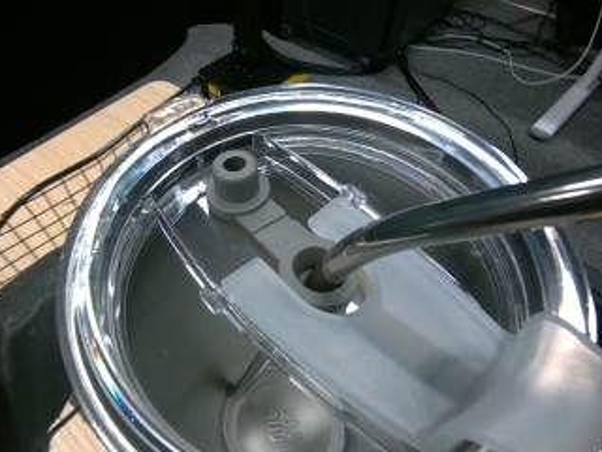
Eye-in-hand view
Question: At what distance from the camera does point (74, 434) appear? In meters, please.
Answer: 0.293 m

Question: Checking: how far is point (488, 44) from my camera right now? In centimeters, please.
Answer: 181.8 cm

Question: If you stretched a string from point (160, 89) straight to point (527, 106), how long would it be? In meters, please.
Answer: 1.473 m

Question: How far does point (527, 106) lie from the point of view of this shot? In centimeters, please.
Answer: 158.0 cm

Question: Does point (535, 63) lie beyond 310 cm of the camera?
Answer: nope

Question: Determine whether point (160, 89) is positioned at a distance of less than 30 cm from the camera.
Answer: nope

